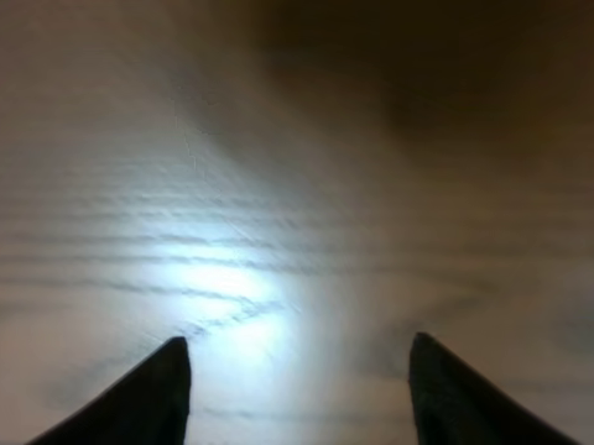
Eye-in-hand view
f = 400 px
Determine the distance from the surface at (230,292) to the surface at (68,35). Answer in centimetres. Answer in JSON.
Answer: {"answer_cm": 10.4}
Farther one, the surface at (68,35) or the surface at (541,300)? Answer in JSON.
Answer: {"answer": "surface at (541,300)"}
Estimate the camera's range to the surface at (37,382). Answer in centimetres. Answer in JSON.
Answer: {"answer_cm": 17.3}
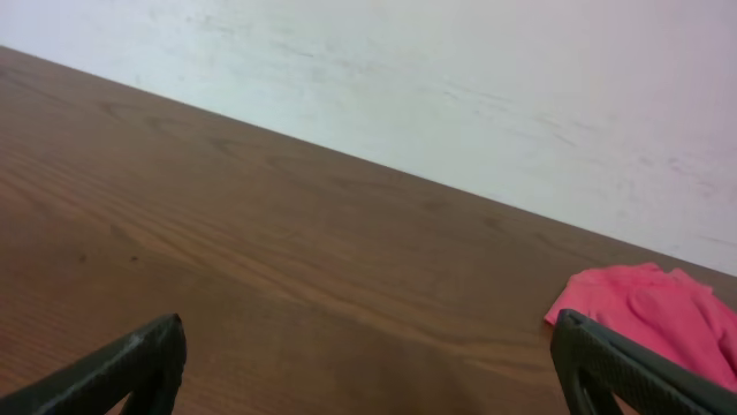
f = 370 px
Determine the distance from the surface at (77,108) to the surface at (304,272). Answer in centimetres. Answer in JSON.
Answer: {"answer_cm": 45.8}
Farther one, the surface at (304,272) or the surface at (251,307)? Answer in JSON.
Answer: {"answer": "surface at (304,272)"}
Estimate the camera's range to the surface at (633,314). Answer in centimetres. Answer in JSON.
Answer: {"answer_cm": 40.6}
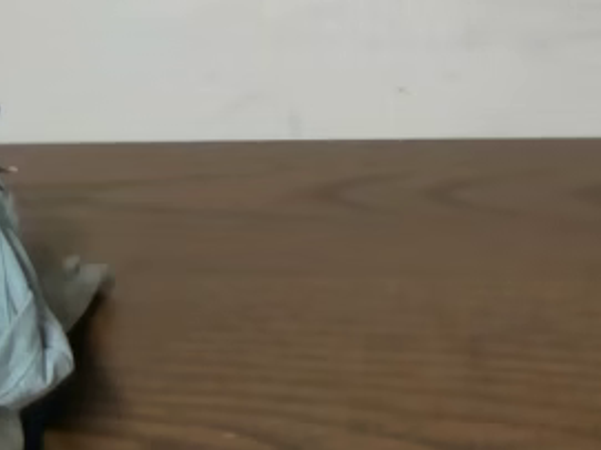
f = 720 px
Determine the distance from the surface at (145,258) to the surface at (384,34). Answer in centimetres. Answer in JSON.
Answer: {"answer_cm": 25.8}
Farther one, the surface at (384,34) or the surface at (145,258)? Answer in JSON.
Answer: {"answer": "surface at (384,34)"}
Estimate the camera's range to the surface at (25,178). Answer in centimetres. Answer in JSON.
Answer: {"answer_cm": 58.4}
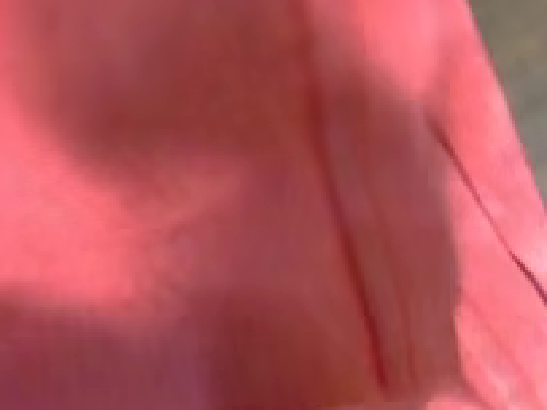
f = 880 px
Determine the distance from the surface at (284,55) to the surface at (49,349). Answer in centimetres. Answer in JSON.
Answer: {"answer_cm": 6.8}
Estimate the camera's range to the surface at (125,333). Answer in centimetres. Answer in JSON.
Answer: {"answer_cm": 16.4}
